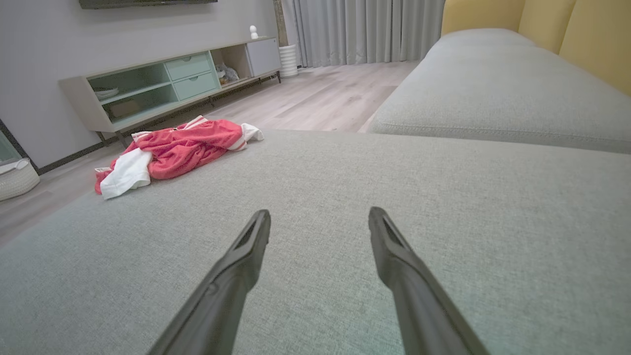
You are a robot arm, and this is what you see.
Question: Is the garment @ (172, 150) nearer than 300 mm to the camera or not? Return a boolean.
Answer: False

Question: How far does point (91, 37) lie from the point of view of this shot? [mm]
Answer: Looking through the camera, point (91, 37) is about 1624 mm away.

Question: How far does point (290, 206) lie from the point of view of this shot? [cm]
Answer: Along the camera's viewing axis, point (290, 206) is 25.1 cm out.

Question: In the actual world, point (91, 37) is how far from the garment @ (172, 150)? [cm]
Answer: The segment joining point (91, 37) and the garment @ (172, 150) has a length of 215.1 cm.

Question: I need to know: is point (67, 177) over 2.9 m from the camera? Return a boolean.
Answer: False

